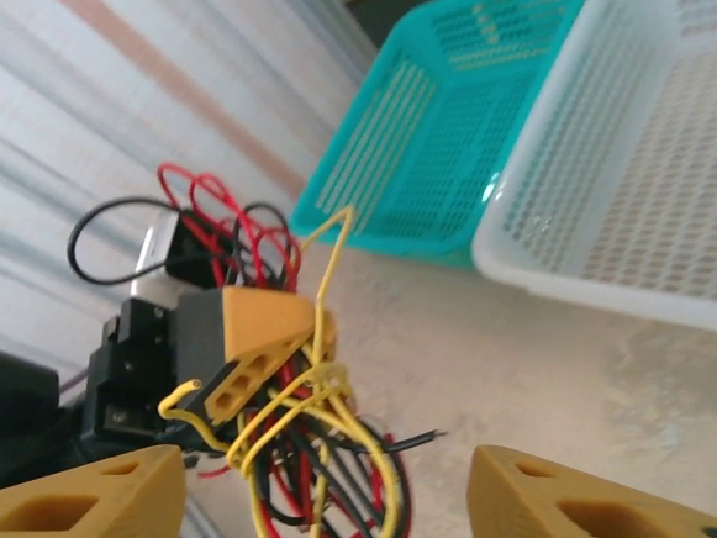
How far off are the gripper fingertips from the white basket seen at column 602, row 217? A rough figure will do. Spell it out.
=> Forty-four centimetres.
